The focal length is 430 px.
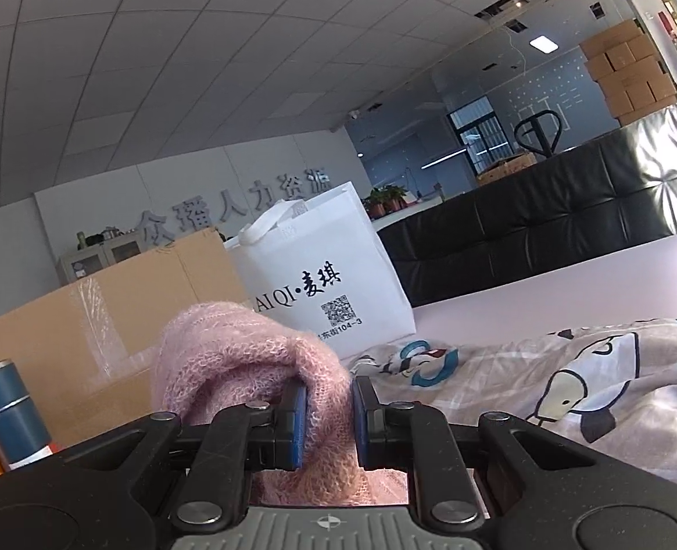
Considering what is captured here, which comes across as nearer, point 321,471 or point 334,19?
point 321,471

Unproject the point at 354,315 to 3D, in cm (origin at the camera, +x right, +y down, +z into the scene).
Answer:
(2.5, 6.5, 70.3)

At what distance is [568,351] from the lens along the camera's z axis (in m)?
0.259

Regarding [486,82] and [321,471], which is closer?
[321,471]

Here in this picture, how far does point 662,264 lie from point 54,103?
10.881 ft

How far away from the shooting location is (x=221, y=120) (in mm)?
4313

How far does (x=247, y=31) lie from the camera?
2823 mm

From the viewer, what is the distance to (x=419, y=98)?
5.743 meters

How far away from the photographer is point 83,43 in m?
2.007

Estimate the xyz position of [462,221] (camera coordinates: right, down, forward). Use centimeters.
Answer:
(50.5, -21.9, 170.8)

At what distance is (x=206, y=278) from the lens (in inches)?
22.58

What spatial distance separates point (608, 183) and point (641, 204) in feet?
0.445

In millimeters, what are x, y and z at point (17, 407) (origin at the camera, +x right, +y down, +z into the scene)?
(-344, 141, 357)

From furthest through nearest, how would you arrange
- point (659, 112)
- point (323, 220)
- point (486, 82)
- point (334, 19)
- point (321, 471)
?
1. point (486, 82)
2. point (334, 19)
3. point (659, 112)
4. point (323, 220)
5. point (321, 471)

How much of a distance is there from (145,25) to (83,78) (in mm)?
589

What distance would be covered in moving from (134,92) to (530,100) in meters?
4.854

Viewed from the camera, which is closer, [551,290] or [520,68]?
[551,290]

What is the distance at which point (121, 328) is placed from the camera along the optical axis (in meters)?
0.504

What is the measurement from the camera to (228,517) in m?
0.055

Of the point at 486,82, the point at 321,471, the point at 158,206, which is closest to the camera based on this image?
the point at 321,471

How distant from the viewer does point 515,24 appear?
4.351 meters

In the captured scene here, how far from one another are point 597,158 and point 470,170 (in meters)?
4.912

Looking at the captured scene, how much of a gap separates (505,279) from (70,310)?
1462 millimetres
